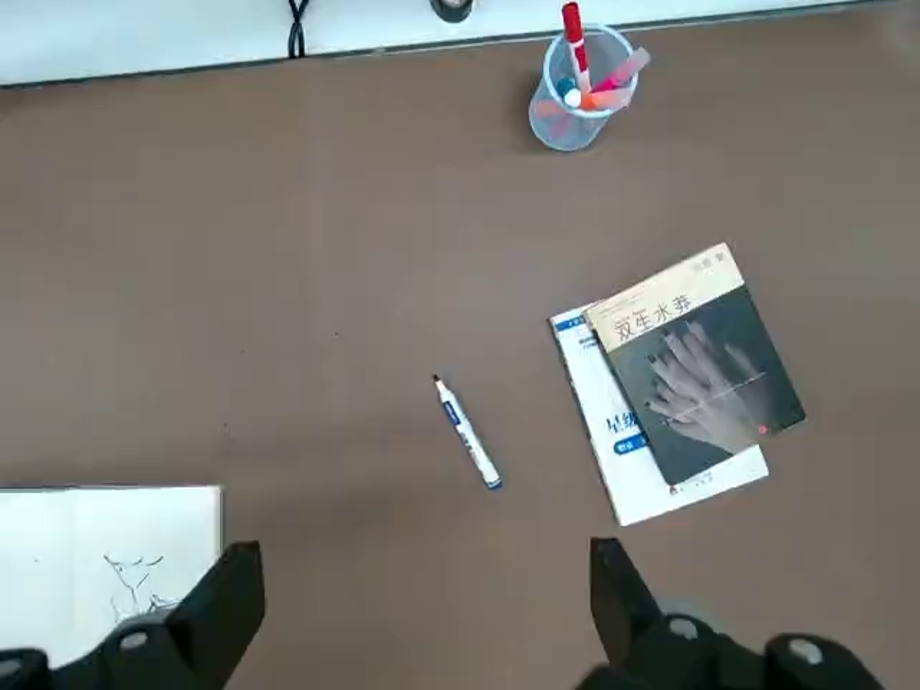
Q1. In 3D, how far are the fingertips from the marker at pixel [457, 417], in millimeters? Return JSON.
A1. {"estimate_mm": 439}

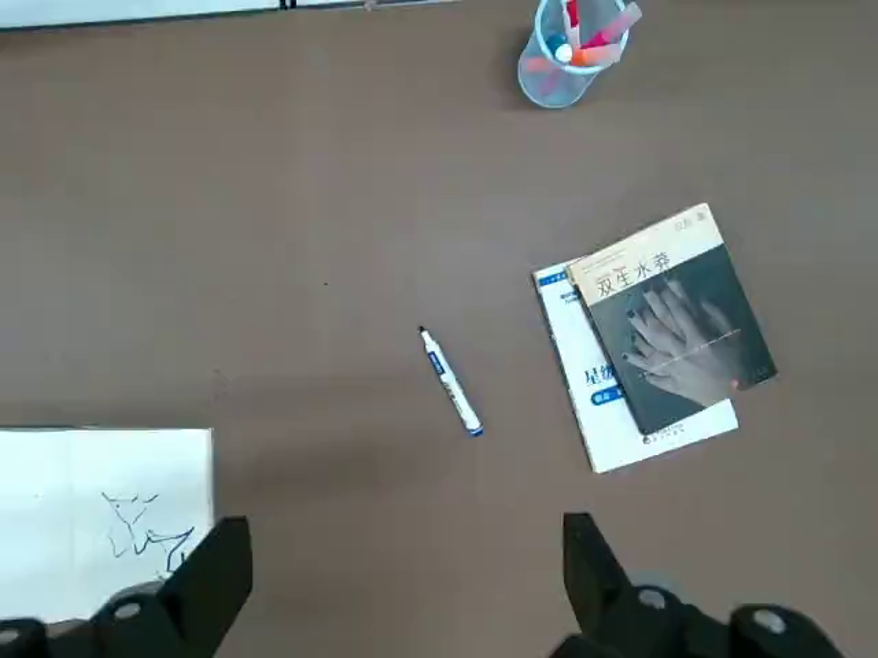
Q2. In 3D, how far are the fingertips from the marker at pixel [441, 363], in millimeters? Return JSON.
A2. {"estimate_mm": 433}

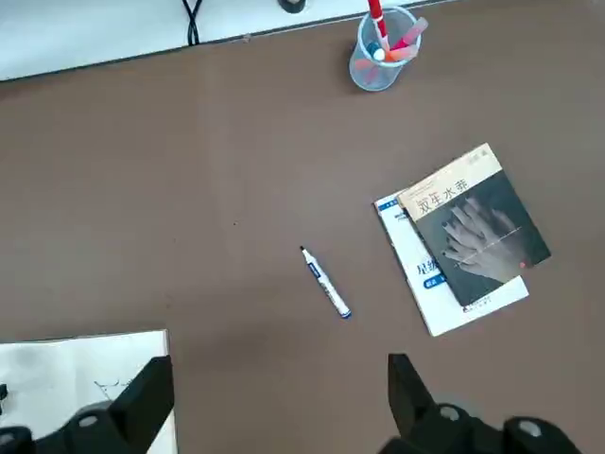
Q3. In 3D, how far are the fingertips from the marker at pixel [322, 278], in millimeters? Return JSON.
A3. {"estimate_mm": 436}

